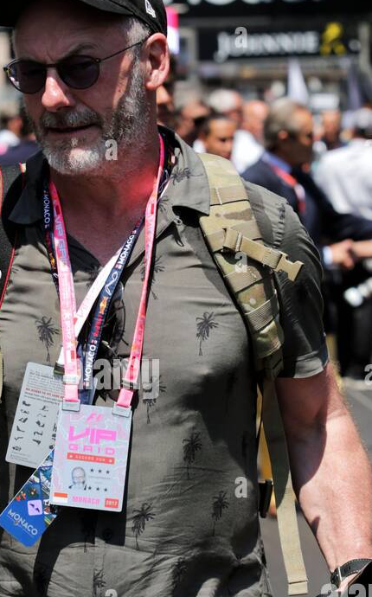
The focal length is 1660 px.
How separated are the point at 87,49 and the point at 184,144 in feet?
1.22

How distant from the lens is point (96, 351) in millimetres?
2721

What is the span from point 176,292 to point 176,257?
0.07 m

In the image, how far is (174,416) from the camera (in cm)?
269

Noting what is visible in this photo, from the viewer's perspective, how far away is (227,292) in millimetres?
2742

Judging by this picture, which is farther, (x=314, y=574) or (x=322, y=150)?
(x=322, y=150)

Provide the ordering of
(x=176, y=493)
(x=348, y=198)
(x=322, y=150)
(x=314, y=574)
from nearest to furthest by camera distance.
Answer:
(x=176, y=493), (x=314, y=574), (x=348, y=198), (x=322, y=150)

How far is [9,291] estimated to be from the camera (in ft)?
9.00

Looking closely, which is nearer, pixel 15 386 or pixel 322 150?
pixel 15 386

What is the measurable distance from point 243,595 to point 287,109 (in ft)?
17.8

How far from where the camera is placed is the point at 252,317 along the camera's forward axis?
107 inches

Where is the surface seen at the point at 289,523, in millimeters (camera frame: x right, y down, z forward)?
(182, 394, 2898)

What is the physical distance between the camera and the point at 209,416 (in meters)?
2.72

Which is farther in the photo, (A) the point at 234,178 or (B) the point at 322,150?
(B) the point at 322,150

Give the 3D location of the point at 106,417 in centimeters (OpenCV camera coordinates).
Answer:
(-13, 19, 268)

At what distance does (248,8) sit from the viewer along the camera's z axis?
99.3 feet

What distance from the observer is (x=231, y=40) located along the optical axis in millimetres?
30741

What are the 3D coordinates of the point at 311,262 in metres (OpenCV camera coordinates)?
(0.21, -0.06, 2.87)

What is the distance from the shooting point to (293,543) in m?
2.89

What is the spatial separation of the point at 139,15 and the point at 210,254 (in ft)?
1.34

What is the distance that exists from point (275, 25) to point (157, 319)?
93.4 feet

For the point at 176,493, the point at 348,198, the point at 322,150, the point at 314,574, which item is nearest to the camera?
the point at 176,493

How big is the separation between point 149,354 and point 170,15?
7.65 meters
